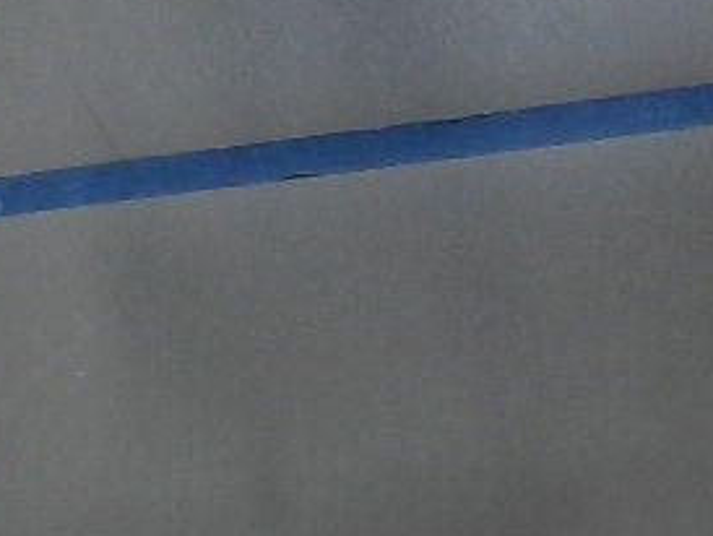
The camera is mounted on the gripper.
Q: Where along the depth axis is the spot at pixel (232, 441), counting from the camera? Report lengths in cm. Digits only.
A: 30.4
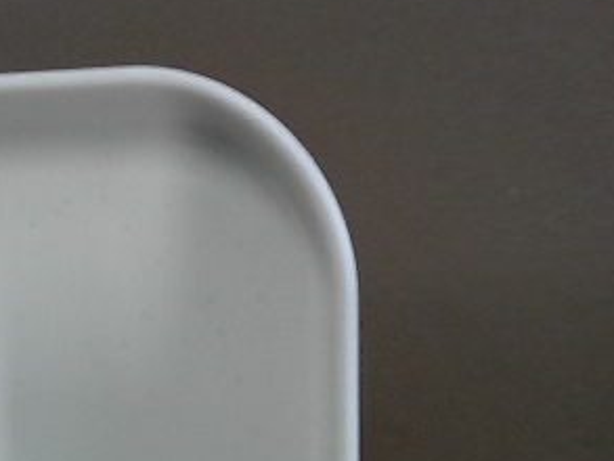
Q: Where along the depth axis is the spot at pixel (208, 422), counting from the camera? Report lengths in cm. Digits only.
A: 17.1
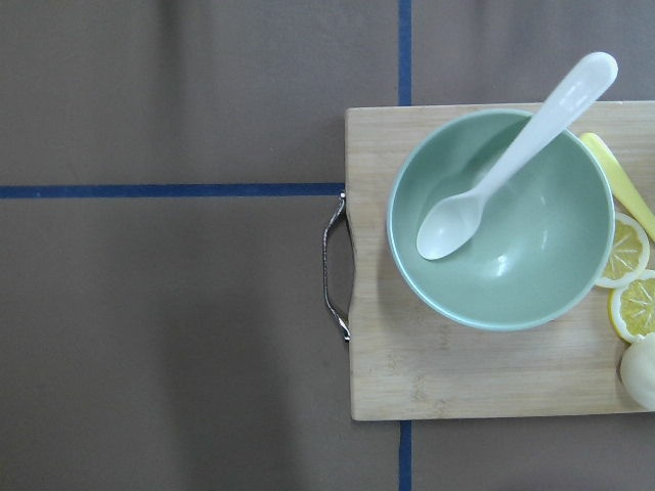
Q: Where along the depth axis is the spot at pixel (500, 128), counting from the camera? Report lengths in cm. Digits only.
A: 30.5
